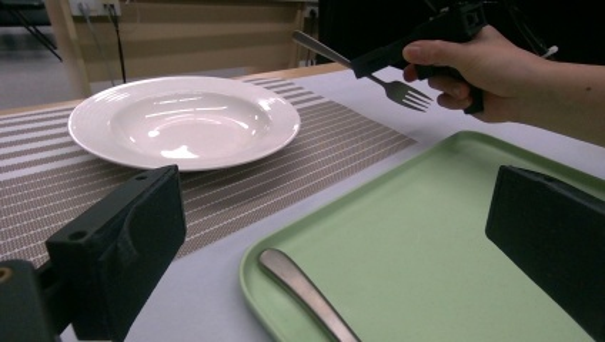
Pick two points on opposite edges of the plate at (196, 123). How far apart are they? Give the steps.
Actual size: about 20.3 cm
Opposite edges: (69, 123), (298, 123)
Apparent size = 298 - 69 = 229 px
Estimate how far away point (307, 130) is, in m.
0.384
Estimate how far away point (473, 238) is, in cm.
25.0
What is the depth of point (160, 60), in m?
1.458
